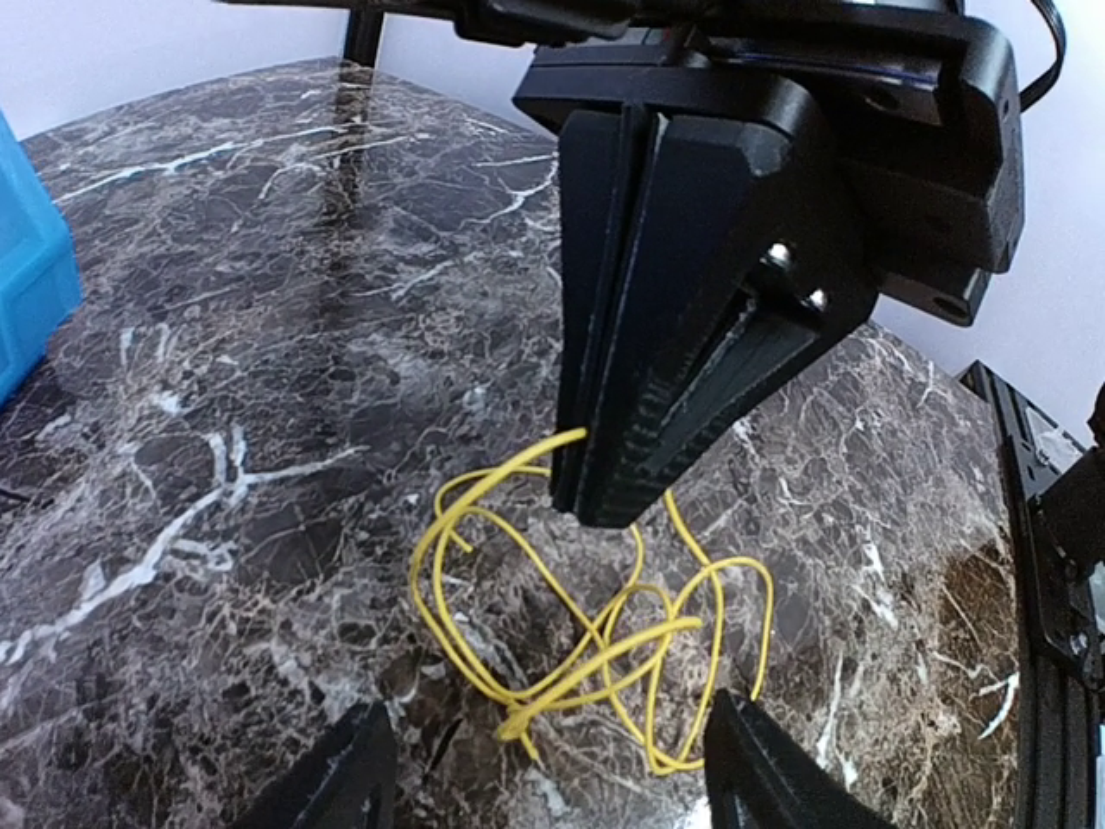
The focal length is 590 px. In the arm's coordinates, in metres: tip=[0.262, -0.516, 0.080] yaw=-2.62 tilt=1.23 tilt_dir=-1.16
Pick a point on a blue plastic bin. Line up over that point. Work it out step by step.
Blue plastic bin: pixel (40, 284)
Going straight down, the gripper lands at: (482, 789)
Offset right in the image ≈ -0.176 m
Offset up in the image ≈ 0.111 m
Image right, in the arm's axes = (cos(yaw), sin(yaw)) = (cos(-2.62), sin(-2.62)) = (-0.867, -0.498)
Image up, in the arm's axes = (-sin(yaw), cos(yaw)) = (0.498, -0.867)
Move = offset right × image right + offset up × image up = -0.176 × (-0.867, -0.498) + 0.111 × (0.498, -0.867) = (0.208, -0.009) m
New position = tip + move = (0.262, -0.516) + (0.208, -0.009) = (0.470, -0.525) m
Length of the move = √(0.208² + (-0.009)²) = 0.208 m
Lined up before the move (within 0.02 m)? 0.208 ≥ 0.02, so no
